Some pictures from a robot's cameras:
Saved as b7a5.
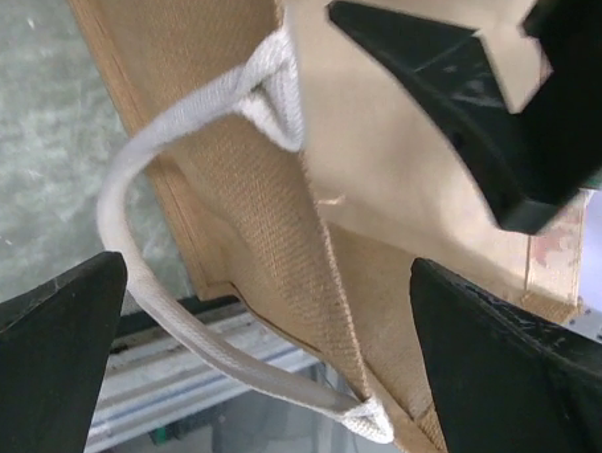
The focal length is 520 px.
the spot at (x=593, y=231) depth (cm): 80.4
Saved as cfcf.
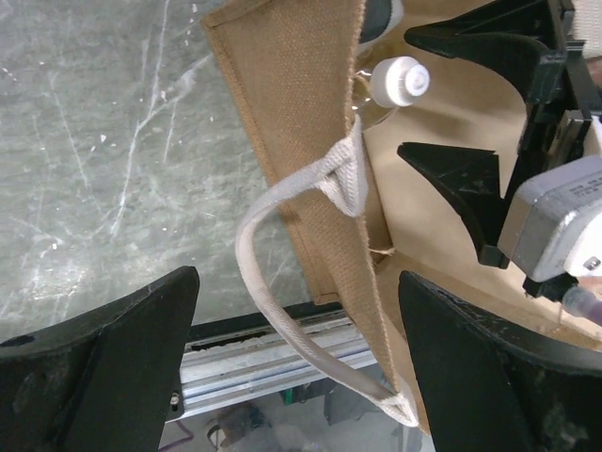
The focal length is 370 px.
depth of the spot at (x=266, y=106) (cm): 28.1
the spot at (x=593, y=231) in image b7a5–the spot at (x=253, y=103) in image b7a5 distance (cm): 80.1
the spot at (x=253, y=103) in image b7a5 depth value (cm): 14.5
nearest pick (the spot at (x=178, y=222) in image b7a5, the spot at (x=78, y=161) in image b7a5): spot at (x=78, y=161) in image b7a5
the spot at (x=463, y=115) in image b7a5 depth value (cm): 21.1
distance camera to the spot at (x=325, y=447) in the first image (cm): 124.2
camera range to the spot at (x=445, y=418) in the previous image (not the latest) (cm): 13.0
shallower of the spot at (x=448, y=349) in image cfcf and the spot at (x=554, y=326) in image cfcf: spot at (x=448, y=349) in image cfcf
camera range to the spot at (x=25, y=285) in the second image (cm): 34.3
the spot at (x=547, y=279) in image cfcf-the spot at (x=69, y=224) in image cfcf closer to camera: spot at (x=547, y=279) in image cfcf
